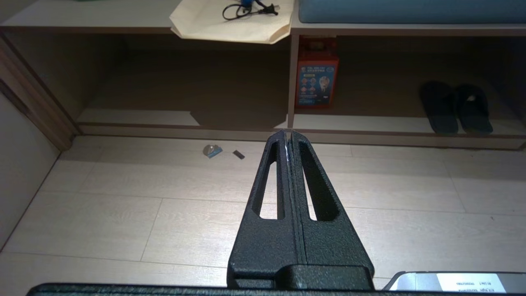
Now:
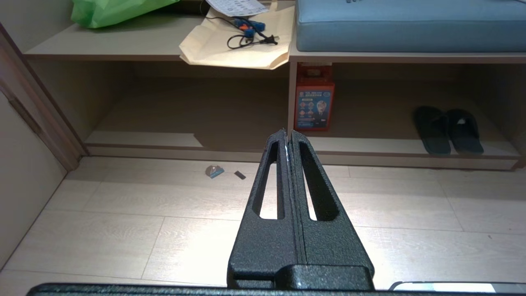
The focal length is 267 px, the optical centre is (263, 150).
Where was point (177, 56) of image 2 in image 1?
[168, 28]
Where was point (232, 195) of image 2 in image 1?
[231, 176]
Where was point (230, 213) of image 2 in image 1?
[229, 194]
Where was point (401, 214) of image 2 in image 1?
[403, 195]
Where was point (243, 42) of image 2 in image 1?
[240, 12]
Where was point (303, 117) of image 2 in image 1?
[304, 94]
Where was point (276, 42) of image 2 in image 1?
[276, 13]
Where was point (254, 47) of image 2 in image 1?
[252, 18]
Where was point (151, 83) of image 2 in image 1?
[143, 56]
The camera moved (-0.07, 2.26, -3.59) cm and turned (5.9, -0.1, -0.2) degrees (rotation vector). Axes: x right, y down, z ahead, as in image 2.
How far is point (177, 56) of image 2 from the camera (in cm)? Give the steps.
In image 1: (168, 28)
Lens distortion: small
With the camera's turn undone = (168, 28) rotated by (-5.9, 0.1, 0.2) degrees = (173, 60)
Parallax in x = 173 - 177 = -4 px, too small to triangulate
Estimated depth ~ 76.0 cm
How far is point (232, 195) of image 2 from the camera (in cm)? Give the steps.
In image 1: (231, 176)
Lens distortion: small
With the camera's turn undone = (231, 176) rotated by (-5.9, 0.1, 0.2) degrees = (231, 204)
Parallax in y = 204 - 195 = 9 px, too small to triangulate
Estimated depth ~ 92.6 cm
